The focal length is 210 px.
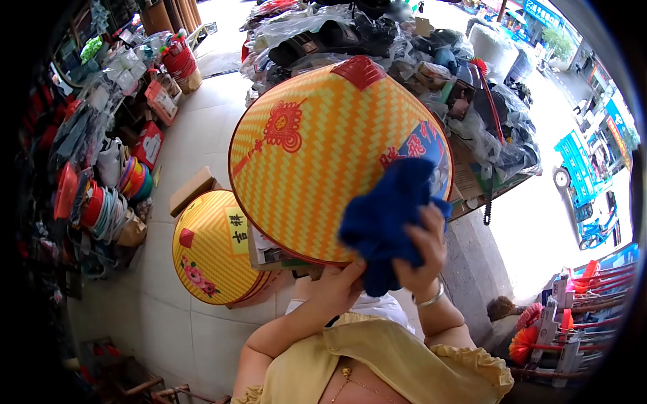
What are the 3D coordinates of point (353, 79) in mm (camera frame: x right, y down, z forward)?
(28, -130, 205)

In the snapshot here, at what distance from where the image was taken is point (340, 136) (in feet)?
0.747

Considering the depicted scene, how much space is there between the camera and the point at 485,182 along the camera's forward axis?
470 mm

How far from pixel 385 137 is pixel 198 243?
1.798 ft

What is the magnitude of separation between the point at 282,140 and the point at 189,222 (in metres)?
0.483

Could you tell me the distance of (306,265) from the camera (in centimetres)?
40.2

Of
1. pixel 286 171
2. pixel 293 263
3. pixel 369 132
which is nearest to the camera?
pixel 369 132

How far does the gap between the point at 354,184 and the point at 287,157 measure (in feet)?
0.296

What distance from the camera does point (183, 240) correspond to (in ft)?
1.550

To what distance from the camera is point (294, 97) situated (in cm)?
24.9

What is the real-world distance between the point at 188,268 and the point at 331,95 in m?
0.628

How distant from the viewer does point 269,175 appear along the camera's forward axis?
0.269 metres

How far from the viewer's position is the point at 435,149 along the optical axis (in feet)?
0.955

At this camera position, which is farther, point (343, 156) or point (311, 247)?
point (311, 247)

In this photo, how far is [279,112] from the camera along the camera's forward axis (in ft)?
0.848

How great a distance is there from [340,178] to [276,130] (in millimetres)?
107

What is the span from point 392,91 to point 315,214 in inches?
7.29

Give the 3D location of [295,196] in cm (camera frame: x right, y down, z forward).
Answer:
(-4.2, 0.1, 25.8)

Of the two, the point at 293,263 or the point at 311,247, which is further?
the point at 293,263

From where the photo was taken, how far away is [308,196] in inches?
10.04

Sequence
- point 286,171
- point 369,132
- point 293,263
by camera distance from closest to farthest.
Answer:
point 369,132 < point 286,171 < point 293,263

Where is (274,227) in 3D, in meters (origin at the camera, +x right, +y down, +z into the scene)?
(-0.075, 0.044, 0.279)

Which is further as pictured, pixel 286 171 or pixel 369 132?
pixel 286 171
